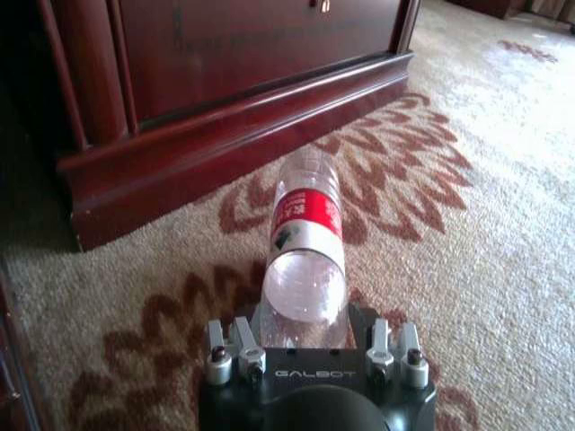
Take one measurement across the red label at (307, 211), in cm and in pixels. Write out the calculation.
Actual size ≈ 5.2 cm
Edge pixels: (276, 209), (339, 214)
Size in pixels = √((339 − 276)² + (214 − 209)²) = 63 px
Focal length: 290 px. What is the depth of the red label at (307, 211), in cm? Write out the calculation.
Distance from the camera = focal length × actual size / size in pixels = 290 × 5.2 / 63 = 23.9 cm
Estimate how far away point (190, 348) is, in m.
0.226
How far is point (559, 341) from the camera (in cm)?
27.7
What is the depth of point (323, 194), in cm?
24.9
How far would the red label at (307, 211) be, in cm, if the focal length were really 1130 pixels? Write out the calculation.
Distance from the camera = focal length × actual size / size in pixels = 1130 × 5.2 / 63 = 93.3 cm
